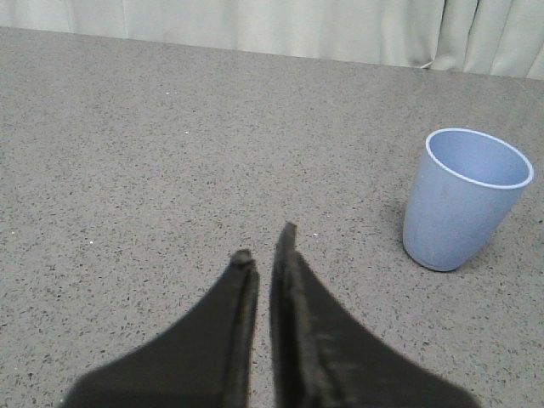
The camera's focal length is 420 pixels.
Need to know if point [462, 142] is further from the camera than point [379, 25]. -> nope
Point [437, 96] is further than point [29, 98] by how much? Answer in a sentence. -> Measured from the camera, point [437, 96] sits behind point [29, 98] by 12.6 centimeters.
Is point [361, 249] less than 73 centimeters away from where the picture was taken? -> yep
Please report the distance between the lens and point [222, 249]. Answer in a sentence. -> Point [222, 249] lies at roughly 36.2 centimeters from the camera.
